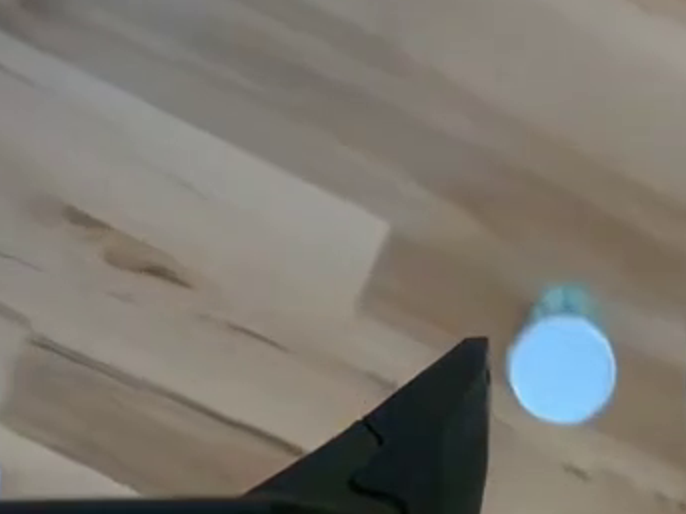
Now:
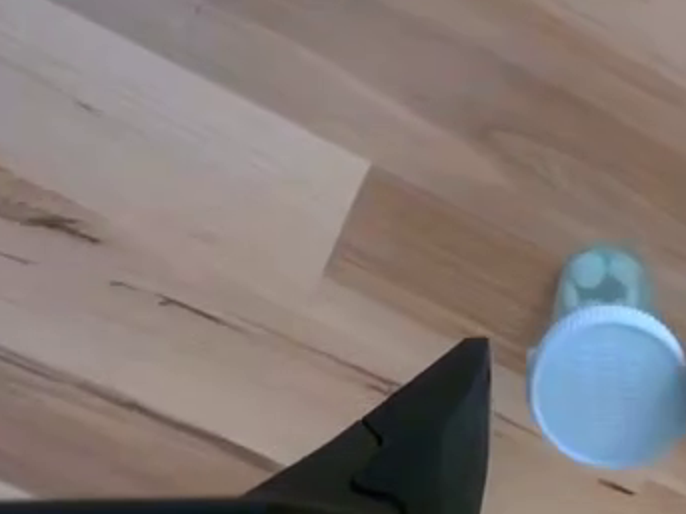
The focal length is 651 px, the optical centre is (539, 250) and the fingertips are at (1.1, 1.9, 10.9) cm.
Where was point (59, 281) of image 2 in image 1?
[158, 315]
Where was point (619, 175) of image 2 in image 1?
[573, 232]
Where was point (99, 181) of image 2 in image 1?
[192, 240]
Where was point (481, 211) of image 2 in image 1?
[471, 259]
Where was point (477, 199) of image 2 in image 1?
[468, 250]
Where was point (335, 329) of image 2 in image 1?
[364, 350]
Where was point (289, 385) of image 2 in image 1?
[329, 395]
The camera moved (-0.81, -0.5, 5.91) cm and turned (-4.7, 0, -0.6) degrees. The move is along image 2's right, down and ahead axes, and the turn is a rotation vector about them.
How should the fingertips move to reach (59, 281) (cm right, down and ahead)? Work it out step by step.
Match in image 1: (158, 315)
Lens distortion: small
With the camera's turn undone = (158, 315) rotated by (4.7, 0, 0.6) degrees = (159, 257)
Shift in x = 159 - 59 = 100 px
Pixels from centre = 159 - 539 = -380 px
Depth = (focal length × move right - pixels from centre × move ahead) / shift = (651 × (-0.81) - (-380) × 5.91) / 100 = (-527.31 - (-2245.8)) / 100 = 1718.49 / 100 = 17.2 cm
Right of the camera ≈ -12.9 cm
Down from the camera ≈ 0.8 cm
Offset = (right, down, depth) - fingertips = (-12.9, 0.8, 17.2) - (1.1, 1.9, 10.9) = (-14.0, -1.1, 6.3) cm
Between the fingers? no
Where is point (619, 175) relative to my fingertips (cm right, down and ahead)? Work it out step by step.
Match in image 1: (573, 232)
Lens distortion: small
With the camera's turn undone = (573, 232) rotated by (4.7, 0, 0.6) degrees = (574, 179)
Shift in x = 574 - 619 = -45 px
Pixels from centre = 574 - 539 = 35 px
Depth = (focal length × move right - pixels from centre × move ahead) / shift = (651 × (-0.81) - 35 × 5.91) / (-45) = (-527.31 - 206.85) / (-45) = -734.16 / (-45) = 16.3 cm
Right of the camera = (x - centre x) × depth / focal length = (619 - 539) × 16.3 / 651 = 2.0 cm
Down from the camera = (y - centre y) × depth / focal length = (175 - 250) × 16.3 / 651 = -1.9 cm
Offset = (right, down, depth) - fingertips = (2.0, -1.9, 16.3) - (1.1, 1.9, 10.9) = (0.9, -3.8, 5.4) cm
Between the fingers? no
